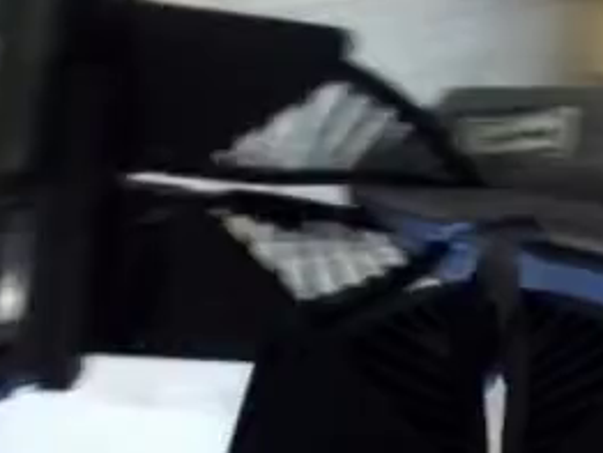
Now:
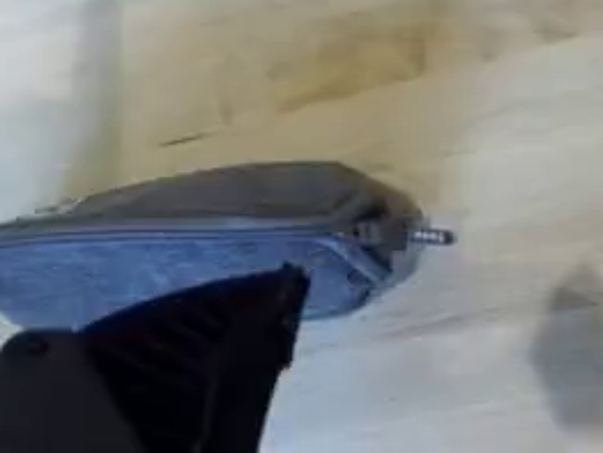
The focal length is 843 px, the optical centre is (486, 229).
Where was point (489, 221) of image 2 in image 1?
out of view
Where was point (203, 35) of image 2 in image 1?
out of view
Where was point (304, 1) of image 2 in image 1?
out of view
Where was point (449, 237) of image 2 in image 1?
out of view
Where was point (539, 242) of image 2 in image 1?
out of view
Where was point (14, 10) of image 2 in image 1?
out of view
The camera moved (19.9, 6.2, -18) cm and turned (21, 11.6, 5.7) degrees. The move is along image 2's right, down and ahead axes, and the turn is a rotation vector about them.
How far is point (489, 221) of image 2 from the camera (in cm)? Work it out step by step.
Same point in image 1: out of view, so can't triangulate
Estimated depth ≈ 44.4 cm
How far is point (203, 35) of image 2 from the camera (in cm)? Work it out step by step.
Same point in image 1: out of view, so can't triangulate
Estimated depth ≈ 50.5 cm
